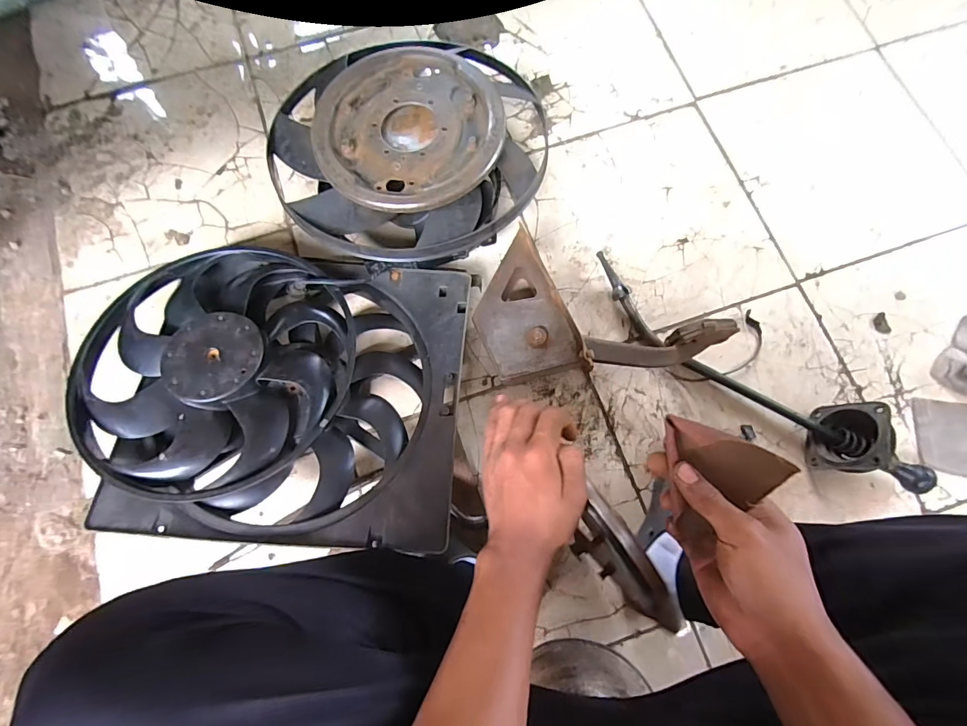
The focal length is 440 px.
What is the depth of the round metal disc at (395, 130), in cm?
67.2
